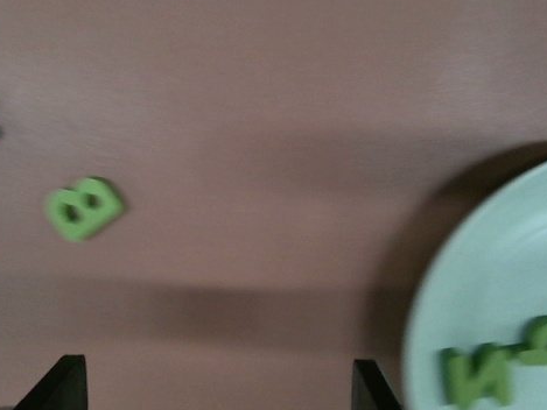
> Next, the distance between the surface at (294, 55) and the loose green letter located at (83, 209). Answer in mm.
approximately 123 millimetres
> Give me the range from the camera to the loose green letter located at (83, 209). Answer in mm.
approximately 209 millimetres
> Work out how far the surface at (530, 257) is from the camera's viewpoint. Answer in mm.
approximately 231 millimetres
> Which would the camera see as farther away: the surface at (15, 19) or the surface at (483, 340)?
the surface at (483, 340)
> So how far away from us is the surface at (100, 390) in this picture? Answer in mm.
approximately 232 millimetres
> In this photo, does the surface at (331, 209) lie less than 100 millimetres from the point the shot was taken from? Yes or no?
no
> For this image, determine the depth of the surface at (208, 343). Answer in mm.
approximately 232 millimetres
